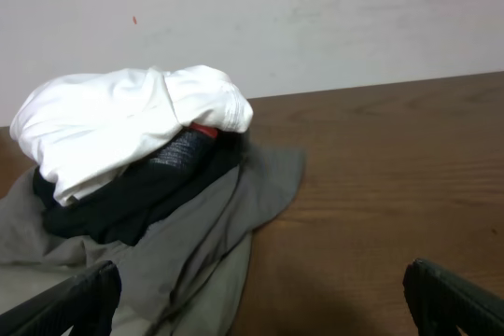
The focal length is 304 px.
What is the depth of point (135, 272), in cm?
20.7
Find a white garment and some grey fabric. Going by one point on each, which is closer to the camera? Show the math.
White garment: at (122, 115), depth ≈ 25.4 cm
Grey fabric: at (178, 272), depth ≈ 21.3 cm
Depths: 21.3 < 25.4
Closer to the camera: grey fabric
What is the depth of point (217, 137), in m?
0.308
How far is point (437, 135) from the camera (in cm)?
44.0
